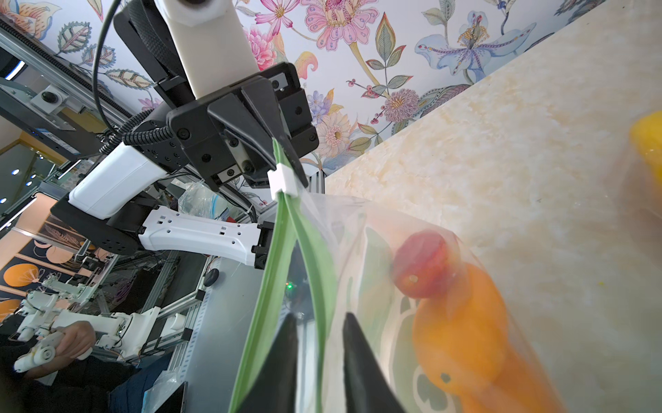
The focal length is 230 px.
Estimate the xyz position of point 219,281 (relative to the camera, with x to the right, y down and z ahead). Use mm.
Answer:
(-346, 261, 772)

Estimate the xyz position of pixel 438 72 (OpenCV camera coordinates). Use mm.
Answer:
(273, -277, 547)

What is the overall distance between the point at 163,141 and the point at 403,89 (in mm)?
529

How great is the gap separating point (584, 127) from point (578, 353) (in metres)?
0.283

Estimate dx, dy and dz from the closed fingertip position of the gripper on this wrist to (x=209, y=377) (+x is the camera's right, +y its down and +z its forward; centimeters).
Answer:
(-27.3, 35.0, 45.8)

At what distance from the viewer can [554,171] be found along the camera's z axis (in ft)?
1.058

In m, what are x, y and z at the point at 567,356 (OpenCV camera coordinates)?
(0.245, 0.149, 0.232)

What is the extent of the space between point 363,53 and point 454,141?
0.271 m

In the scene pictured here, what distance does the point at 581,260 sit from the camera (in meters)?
0.261

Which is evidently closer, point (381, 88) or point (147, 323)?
point (381, 88)

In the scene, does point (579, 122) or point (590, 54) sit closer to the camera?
point (579, 122)

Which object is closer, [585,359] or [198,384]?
[585,359]

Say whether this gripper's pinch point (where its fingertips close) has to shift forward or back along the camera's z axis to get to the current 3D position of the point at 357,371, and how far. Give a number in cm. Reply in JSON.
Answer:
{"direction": "back", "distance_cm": 2.9}

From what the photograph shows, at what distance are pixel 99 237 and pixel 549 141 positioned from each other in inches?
27.45

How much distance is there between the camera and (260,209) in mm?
831

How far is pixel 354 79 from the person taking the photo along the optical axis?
559mm

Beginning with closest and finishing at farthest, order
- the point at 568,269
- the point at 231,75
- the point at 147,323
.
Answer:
the point at 231,75
the point at 568,269
the point at 147,323

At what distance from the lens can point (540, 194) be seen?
0.319 meters

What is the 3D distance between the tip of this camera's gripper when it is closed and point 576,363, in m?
0.297

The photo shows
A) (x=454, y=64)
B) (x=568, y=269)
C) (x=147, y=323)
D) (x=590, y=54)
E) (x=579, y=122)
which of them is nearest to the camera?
(x=568, y=269)

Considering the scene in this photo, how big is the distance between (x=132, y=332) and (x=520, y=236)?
1198 millimetres

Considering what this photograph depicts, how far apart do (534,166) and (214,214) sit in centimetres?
91.5

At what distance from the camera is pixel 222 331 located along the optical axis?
2.025 feet

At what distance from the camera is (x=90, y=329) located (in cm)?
69.8

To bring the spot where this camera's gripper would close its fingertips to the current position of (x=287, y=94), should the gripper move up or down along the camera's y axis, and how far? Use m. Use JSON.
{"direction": "up", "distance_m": 0.127}

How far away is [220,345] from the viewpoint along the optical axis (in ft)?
1.936

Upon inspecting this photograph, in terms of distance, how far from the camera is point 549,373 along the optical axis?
0.234 m
